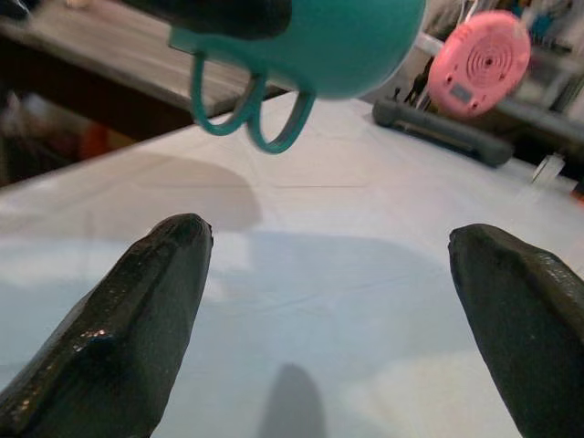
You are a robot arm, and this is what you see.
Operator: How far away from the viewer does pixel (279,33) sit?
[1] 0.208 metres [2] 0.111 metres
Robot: 2
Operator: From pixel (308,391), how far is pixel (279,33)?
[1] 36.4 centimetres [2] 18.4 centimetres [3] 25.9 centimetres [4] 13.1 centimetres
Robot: 4
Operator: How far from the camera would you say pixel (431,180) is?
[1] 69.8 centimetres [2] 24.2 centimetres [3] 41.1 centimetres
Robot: 3
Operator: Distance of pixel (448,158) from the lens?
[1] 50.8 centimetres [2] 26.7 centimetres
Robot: 1
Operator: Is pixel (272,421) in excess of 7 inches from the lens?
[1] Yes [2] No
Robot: 2
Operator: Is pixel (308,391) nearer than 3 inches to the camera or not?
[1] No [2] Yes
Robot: 1
